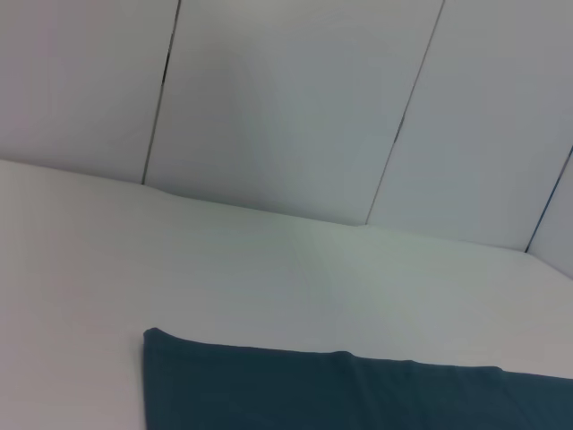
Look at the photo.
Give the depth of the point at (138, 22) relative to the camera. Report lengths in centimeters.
74.4 cm
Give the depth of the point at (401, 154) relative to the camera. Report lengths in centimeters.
94.1 cm
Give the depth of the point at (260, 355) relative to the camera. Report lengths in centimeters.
48.5 cm
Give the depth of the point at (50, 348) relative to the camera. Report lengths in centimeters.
41.7 cm
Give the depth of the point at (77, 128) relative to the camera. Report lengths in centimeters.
77.1 cm
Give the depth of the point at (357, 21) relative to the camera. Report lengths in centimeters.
83.0 cm
